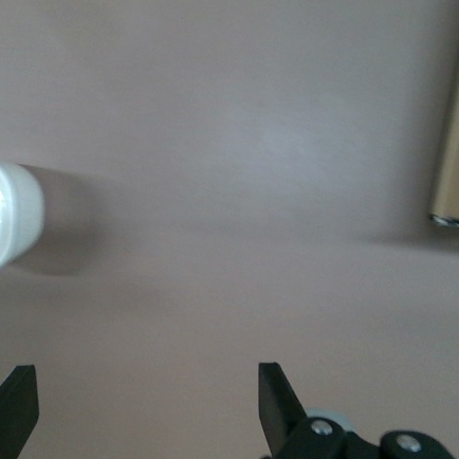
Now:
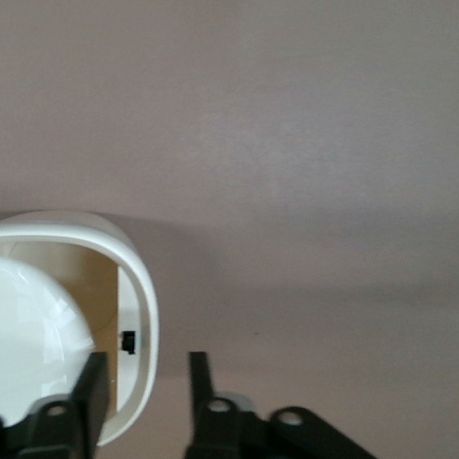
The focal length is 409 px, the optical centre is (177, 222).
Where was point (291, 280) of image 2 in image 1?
[151, 214]
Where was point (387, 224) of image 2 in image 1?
[221, 178]
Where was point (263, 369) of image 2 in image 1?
[133, 276]
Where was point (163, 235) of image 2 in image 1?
[63, 179]
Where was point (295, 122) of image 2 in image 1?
[151, 106]
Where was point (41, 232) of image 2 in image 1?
out of view
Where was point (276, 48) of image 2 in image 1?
[136, 58]
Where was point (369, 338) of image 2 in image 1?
[211, 260]
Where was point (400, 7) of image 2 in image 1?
[224, 29]
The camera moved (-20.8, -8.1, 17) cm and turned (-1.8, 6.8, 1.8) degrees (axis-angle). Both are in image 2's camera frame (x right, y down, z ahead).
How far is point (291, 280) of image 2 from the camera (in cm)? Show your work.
In image 1: (151, 214)
Lens distortion: small
Corrected for the turn = (151, 214) rotated by (1.8, -6.8, -1.8) degrees = (101, 203)
Parallax in x = 101 − 291 = -190 px
Pixels from centre = 101 − 177 = -76 px
Depth = (focal length × move right − pixels from centre × move ahead) ÷ parallax = (409 × (-20.8) − (-76) × 17) ÷ (-190) = (-8507.2 − (-1292)) ÷ (-190) = -7215.2 ÷ (-190) = 38.0 cm
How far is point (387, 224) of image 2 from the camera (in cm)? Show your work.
In image 1: (221, 178)
Lens distortion: small
Corrected for the turn = (221, 178) rotated by (1.8, -6.8, -1.8) degrees = (171, 165)
Parallax in x = 171 − 387 = -216 px
Pixels from centre = 171 − 177 = -6 px
Depth = (focal length × move right − pixels from centre × move ahead) ÷ parallax = (409 × (-20.8) − (-6) × 17) ÷ (-216) = (-8507.2 − (-102)) ÷ (-216) = -8405.2 ÷ (-216) = 38.9 cm
